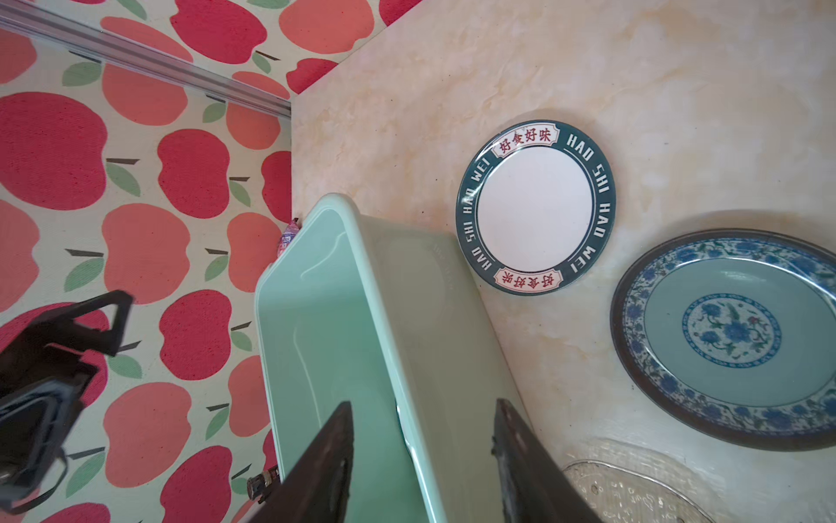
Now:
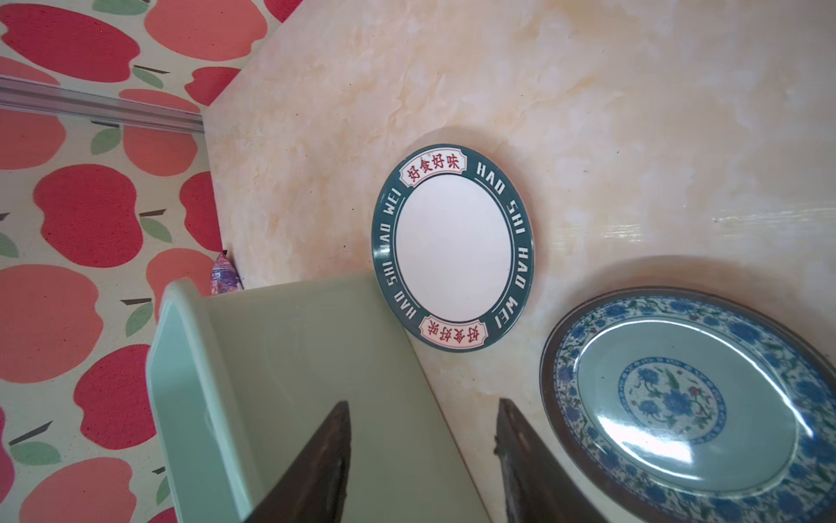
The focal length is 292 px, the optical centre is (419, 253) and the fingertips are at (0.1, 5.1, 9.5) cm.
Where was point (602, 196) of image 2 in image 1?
[679, 163]
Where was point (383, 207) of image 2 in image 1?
[471, 174]
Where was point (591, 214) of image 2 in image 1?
[668, 178]
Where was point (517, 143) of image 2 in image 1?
[604, 122]
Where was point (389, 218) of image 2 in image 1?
[475, 184]
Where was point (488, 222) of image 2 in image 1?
[572, 185]
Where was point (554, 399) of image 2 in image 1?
[622, 332]
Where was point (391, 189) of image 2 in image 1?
[481, 159]
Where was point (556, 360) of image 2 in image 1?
[627, 298]
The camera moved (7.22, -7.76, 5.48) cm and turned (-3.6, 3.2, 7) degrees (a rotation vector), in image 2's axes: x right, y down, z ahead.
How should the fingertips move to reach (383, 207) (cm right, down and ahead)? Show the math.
In image 1: (471, 174)
Lens distortion: small
With the camera's turn undone = (471, 174) rotated by (3.6, -3.2, -7) degrees = (444, 150)
Disparity in x = 444 - 383 = 61 px
Pixels from centre = 444 - 419 = 25 px
Depth = (focal length * move right - pixels from centre * move ahead) / disparity = (292 * 7.22 - 25 * 5.48) / 61 = (2108.24 - 137) / 61 = 1971.24 / 61 = 32.3 cm
Right of the camera ~ -3.9 cm
Down from the camera ~ -4.7 cm
Offset = (right, down, depth) - fingertips = (-3.9, -4.7, 32.3) - (0.1, 5.1, 9.5) = (-4.0, -9.8, 22.8) cm
Between the fingers? no
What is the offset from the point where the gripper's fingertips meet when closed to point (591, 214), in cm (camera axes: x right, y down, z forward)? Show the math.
In image 1: (668, 178)
Lens distortion: small
With the camera's turn undone = (668, 178) rotated by (3.6, -3.2, -7) degrees = (634, 134)
Disparity in y = 134 - 214 = -80 px
Pixels from centre = 134 - 253 = -119 px
Depth = (focal length * move down - pixels from centre * move ahead) / disparity = (292 * (-7.76) - (-119) * 5.48) / (-80) = (-2265.92 - (-652.12)) / (-80) = -1613.8 / (-80) = 20.2 cm
Right of the camera ~ 11.9 cm
Down from the camera ~ -2.5 cm
Offset = (right, down, depth) - fingertips = (11.9, -2.5, 20.2) - (0.1, 5.1, 9.5) = (11.8, -7.6, 10.7) cm
Between the fingers? no
